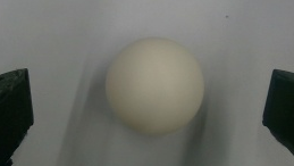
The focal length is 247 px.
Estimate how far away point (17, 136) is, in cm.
7.8
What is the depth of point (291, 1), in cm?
13.1
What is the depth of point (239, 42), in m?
0.13
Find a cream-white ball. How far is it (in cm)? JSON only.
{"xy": [156, 84], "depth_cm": 8.8}
